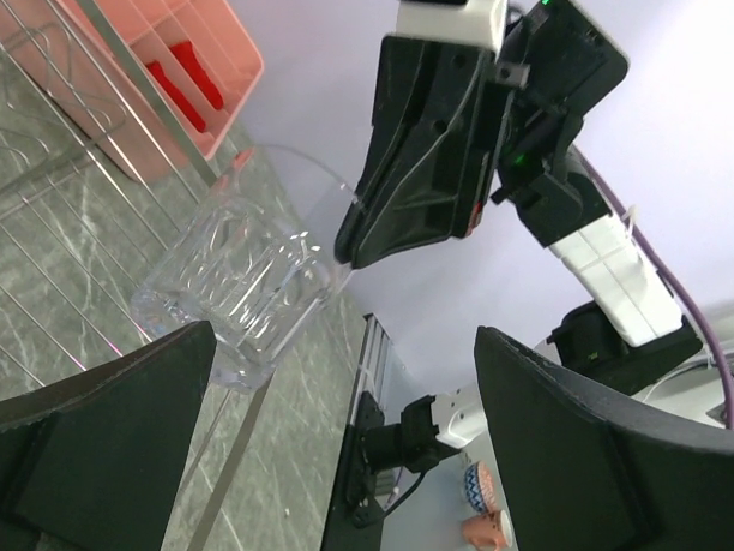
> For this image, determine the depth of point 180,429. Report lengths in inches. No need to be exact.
Looks like 5 inches.
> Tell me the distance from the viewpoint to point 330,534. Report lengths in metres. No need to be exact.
Roughly 0.57 metres from the viewpoint.
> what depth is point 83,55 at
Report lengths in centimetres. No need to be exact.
It's roughly 39 centimetres from the lens.
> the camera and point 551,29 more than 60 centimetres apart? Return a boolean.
false
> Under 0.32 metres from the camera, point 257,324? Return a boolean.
true
